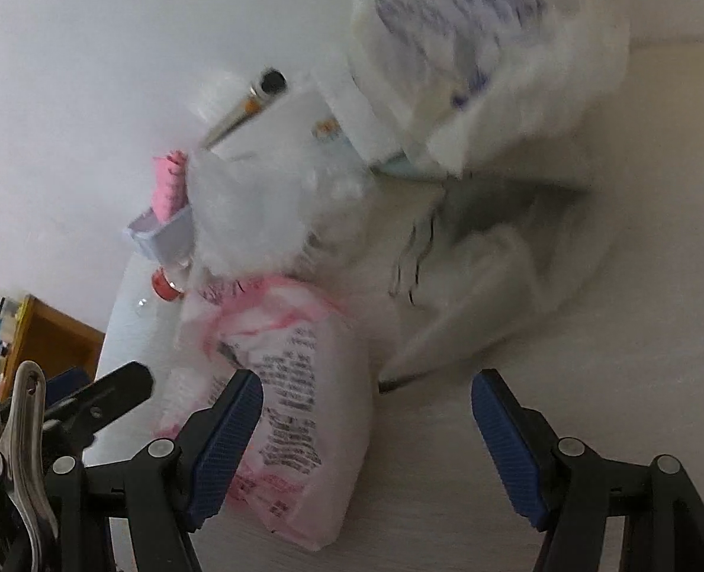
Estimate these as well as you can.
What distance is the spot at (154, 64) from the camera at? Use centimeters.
25.8cm
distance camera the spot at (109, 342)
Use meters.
0.401m
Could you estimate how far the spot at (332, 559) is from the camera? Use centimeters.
17.4cm
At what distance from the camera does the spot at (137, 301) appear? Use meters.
0.405m
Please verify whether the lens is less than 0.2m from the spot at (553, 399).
yes
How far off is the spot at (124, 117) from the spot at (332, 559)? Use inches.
17.3in
